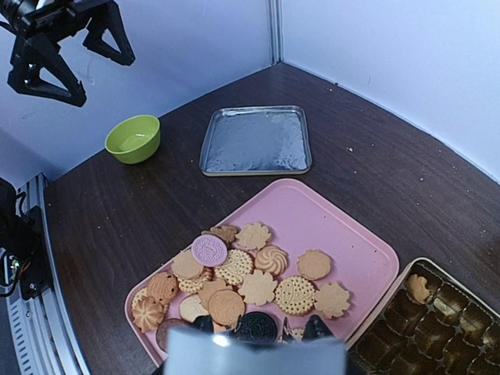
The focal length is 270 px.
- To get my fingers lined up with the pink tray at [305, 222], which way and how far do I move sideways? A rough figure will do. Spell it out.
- Seven centimetres to the right.
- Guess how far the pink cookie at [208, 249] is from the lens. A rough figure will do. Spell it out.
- Thirty-one centimetres.
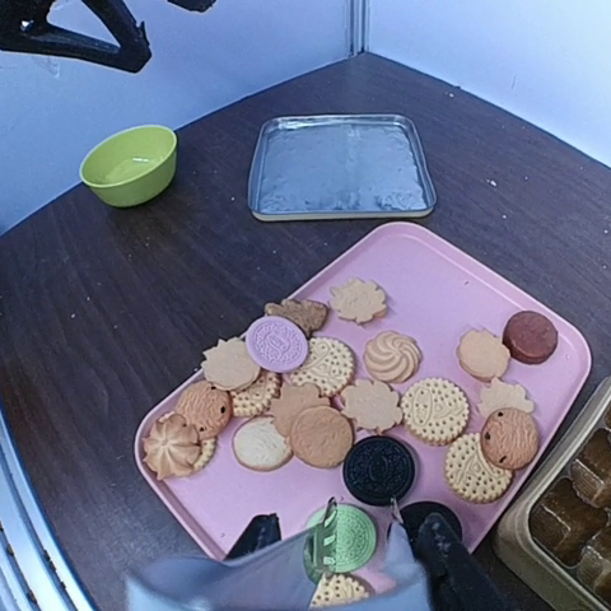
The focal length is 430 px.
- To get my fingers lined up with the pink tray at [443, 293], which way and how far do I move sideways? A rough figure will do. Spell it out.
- Eight centimetres to the right.
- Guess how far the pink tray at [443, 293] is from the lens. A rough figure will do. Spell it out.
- Thirty-five centimetres.
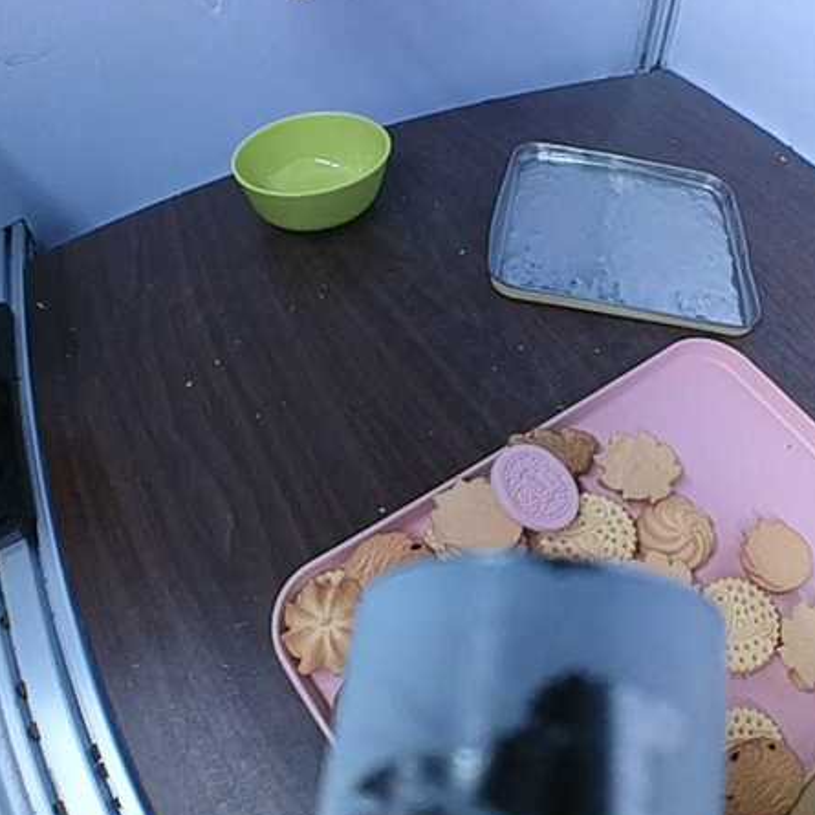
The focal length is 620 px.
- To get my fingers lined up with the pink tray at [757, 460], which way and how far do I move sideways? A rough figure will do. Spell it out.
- Fourteen centimetres to the right.
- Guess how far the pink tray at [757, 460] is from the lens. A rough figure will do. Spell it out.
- Thirty-three centimetres.
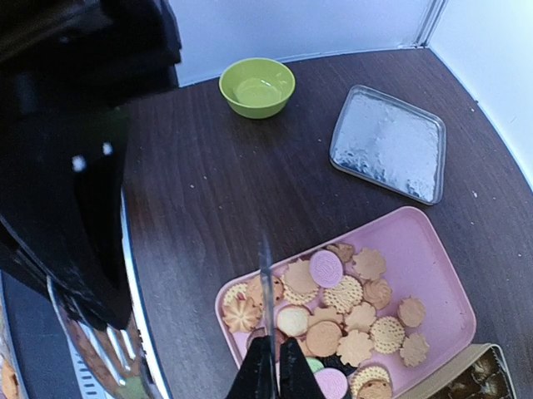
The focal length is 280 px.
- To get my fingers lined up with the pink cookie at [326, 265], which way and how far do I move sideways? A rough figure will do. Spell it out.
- Six centimetres to the right.
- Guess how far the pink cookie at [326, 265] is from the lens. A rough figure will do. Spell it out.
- Thirty-one centimetres.
